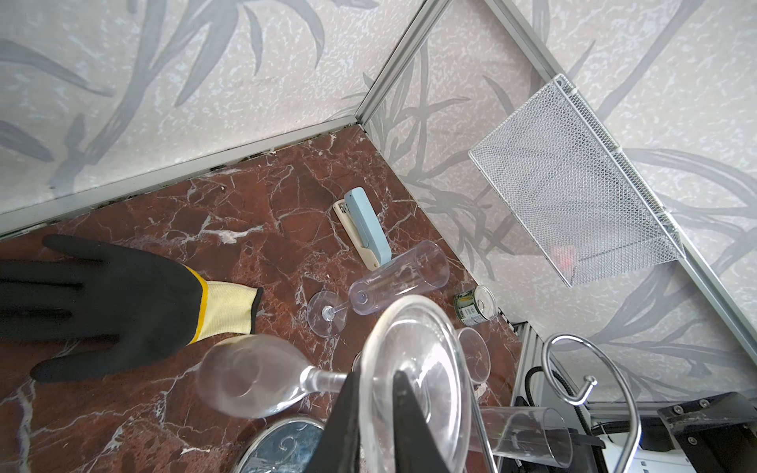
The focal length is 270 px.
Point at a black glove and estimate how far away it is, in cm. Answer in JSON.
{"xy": [124, 293], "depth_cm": 28.3}
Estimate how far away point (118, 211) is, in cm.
33.6
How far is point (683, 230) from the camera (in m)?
0.503
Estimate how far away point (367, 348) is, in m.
0.090
